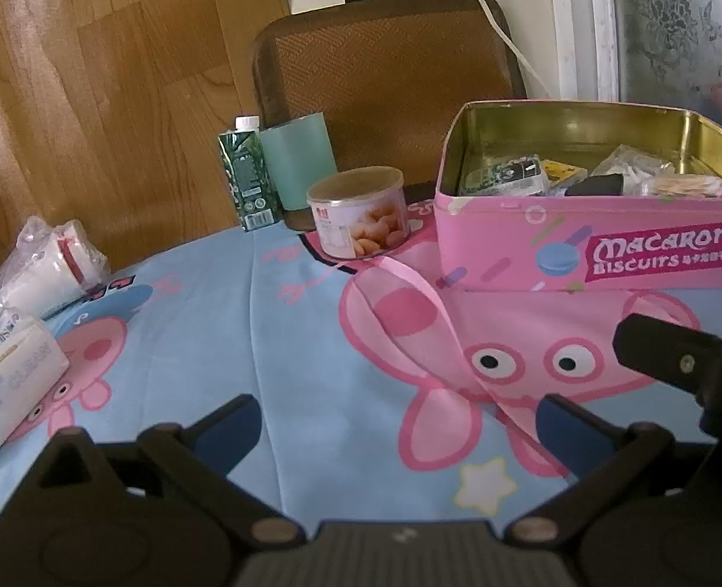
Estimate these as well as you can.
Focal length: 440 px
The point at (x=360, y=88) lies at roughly 0.52 metres from the camera.
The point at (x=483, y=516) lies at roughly 0.16 metres from the camera.
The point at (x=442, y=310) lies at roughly 0.28 metres from the camera.
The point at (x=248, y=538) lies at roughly 0.06 metres from the camera.
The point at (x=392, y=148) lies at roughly 0.57 metres from the camera.
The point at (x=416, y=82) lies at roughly 0.53 metres from the camera.
